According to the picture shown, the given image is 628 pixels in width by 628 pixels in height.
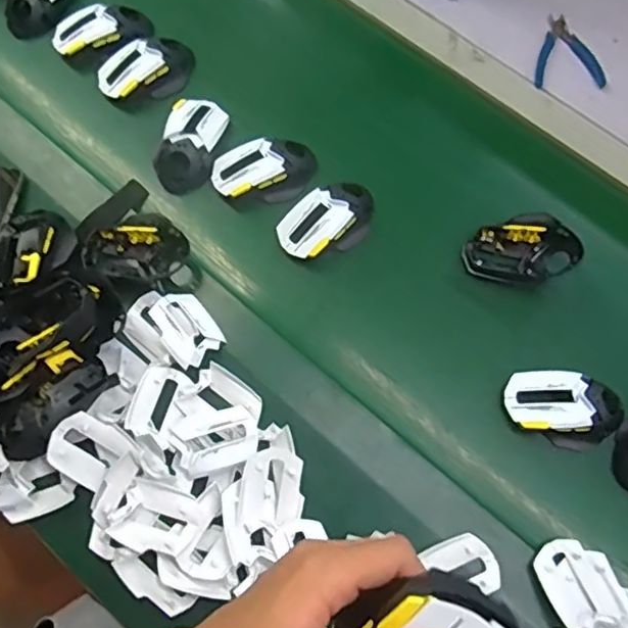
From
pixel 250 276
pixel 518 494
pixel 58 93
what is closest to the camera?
pixel 518 494

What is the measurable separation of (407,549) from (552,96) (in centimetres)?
65.0

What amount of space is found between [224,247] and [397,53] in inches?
13.87

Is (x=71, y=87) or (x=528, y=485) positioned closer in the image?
(x=528, y=485)

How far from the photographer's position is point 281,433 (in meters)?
0.610

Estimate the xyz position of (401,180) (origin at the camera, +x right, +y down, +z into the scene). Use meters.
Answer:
(0.111, -0.170, 0.794)

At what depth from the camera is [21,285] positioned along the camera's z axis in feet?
2.077

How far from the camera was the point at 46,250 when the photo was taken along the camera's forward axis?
2.109 ft

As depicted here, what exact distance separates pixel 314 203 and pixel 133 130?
244 millimetres

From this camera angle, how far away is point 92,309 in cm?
62.1

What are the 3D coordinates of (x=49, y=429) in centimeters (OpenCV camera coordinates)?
(-24.5, 10.7, 58.3)

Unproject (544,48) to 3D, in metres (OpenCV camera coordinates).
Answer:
(0.289, -0.333, 0.783)

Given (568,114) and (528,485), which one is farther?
(568,114)

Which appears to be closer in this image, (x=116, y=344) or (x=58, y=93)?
(x=116, y=344)

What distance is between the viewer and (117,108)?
76.1 centimetres

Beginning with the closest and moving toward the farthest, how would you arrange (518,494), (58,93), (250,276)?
(518,494) < (250,276) < (58,93)

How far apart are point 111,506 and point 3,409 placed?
13.9cm

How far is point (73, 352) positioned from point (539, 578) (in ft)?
1.631

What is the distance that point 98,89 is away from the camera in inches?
30.07

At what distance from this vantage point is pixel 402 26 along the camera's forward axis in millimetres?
810

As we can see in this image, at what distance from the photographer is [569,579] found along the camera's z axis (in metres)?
0.577

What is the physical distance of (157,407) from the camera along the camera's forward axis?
0.628 meters

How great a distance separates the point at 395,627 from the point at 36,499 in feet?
1.528
